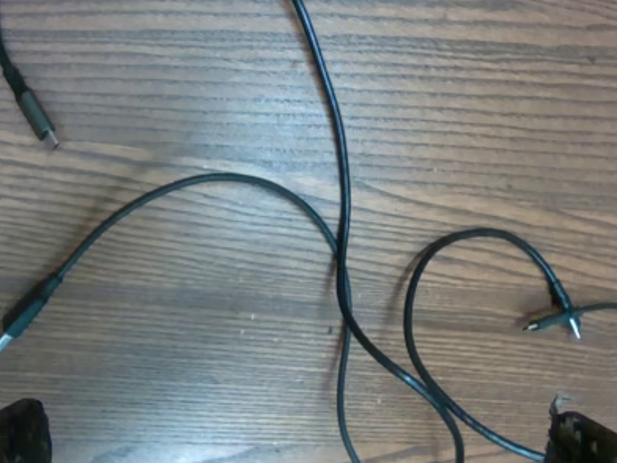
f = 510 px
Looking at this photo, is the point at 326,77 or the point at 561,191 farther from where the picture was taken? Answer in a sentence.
Seen from the camera, of the point at 326,77 and the point at 561,191 the further one is the point at 561,191.
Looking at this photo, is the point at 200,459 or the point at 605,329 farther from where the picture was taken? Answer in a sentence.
Seen from the camera, of the point at 200,459 and the point at 605,329 the further one is the point at 605,329.
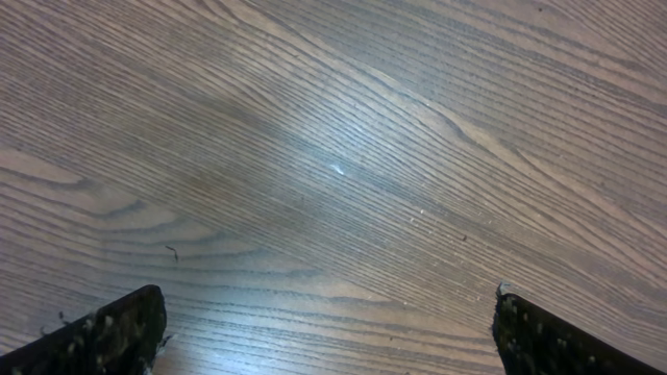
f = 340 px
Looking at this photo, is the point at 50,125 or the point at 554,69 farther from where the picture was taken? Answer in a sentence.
Seen from the camera, of the point at 50,125 and the point at 554,69 the further one is the point at 554,69.
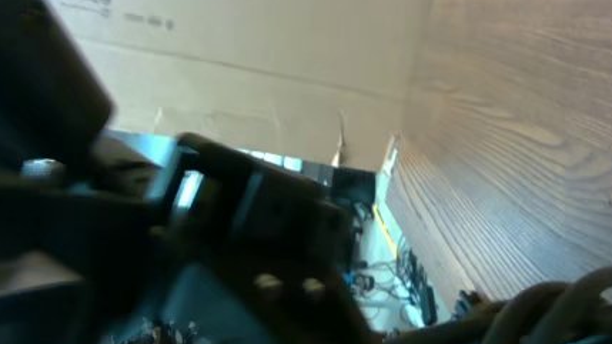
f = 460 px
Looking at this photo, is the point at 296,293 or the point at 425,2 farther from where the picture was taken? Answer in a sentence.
Seen from the camera, of the point at 296,293 and the point at 425,2 the further one is the point at 425,2.
